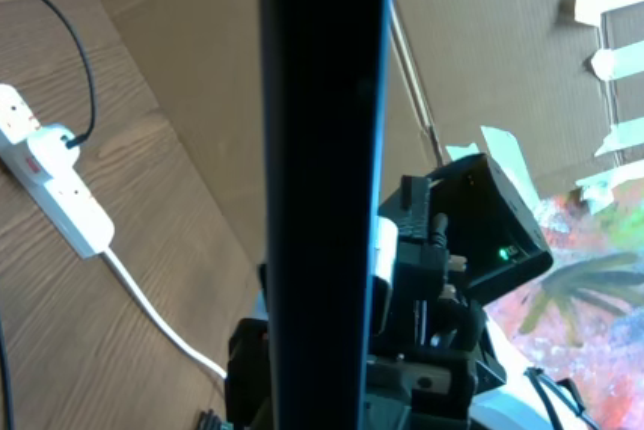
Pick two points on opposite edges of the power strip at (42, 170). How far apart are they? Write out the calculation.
Actual span ≈ 6.3 cm
Endpoints: (24, 185), (70, 148)
Span in the image = √((70 - 24)² + (185 - 148)²) = 59 px
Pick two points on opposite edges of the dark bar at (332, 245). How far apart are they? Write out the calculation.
Actual span ≈ 1.1 cm
Endpoints: (267, 245), (370, 245)
Span in the image = 370 - 267 = 103 px
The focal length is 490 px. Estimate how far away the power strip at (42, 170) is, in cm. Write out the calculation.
Depth = focal length · actual span / span in the image = 490 · 6.3 / 59 = 52.3 cm
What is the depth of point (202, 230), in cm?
88.6
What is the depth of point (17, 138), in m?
0.509
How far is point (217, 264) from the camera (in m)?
0.900
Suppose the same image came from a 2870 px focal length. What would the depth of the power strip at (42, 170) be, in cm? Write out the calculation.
Depth = focal length · actual span / span in the image = 2870 · 6.3 / 59 = 306.5 cm
